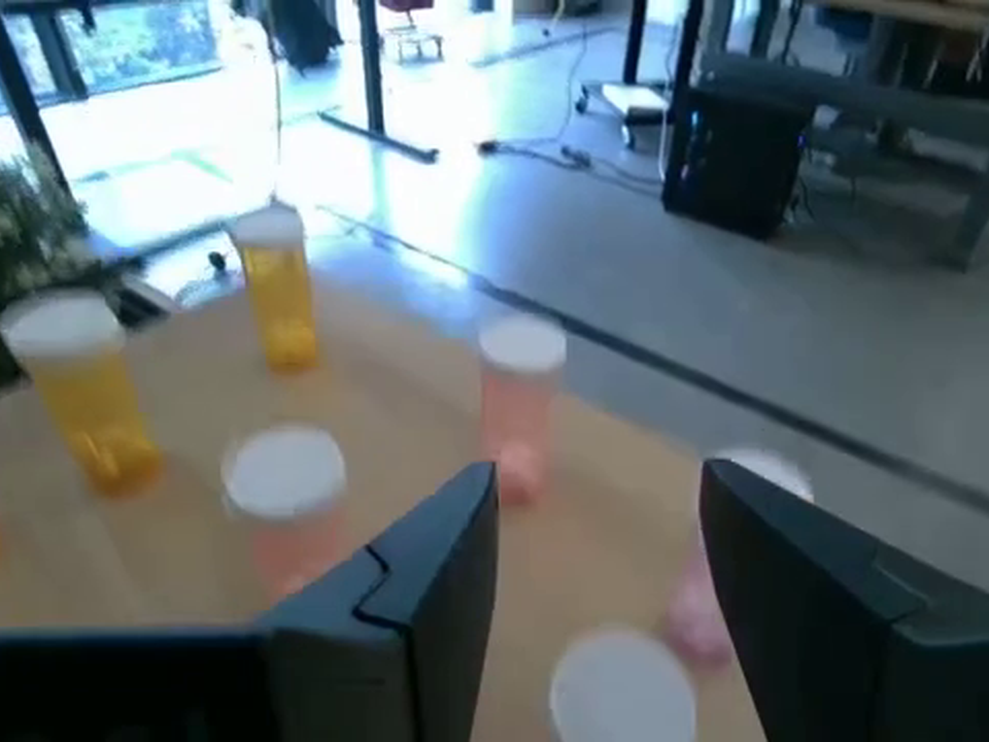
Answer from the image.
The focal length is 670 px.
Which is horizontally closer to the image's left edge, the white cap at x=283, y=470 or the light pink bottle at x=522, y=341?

The white cap

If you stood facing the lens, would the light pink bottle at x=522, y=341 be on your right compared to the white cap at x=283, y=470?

No

